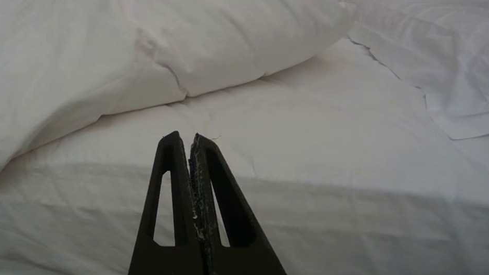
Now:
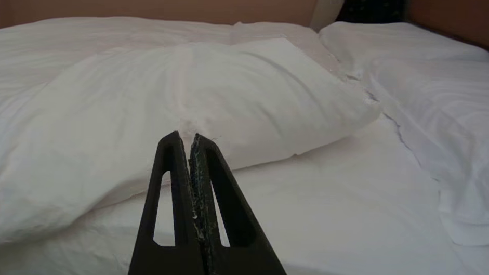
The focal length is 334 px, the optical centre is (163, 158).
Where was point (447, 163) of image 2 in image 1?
[427, 68]
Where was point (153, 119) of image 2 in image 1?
[97, 32]
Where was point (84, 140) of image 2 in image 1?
[13, 63]
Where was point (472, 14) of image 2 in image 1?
out of view
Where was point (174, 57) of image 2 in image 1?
out of view
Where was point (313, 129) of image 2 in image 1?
[285, 37]
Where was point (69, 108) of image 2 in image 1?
out of view
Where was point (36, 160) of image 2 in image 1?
out of view
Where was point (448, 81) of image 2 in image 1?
out of view
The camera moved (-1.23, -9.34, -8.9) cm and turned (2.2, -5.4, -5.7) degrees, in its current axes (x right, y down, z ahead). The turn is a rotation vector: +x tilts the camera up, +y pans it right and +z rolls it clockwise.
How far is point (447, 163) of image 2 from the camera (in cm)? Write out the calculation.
Same point in image 1: (427, 68)
Lens distortion: too large to triangulate
Depth: about 60.2 cm
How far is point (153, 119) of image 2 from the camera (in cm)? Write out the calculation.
Same point in image 1: (97, 32)
Lens distortion: small
Without the rotation = (97, 32) rotated by (-2.2, 5.4, 5.7) degrees = (142, 44)
Parallax in y = 44 - 119 = -75 px
Pixels from centre = 44 - 158 = -114 px
Depth = (focal length * move down - pixels from centre * move ahead) / parallax = (334 * (-9.34) - (-114) * (-8.9)) / (-75) = (-3119.56 - 1014.6) / (-75) = -4134.16 / (-75) = 55.1 cm
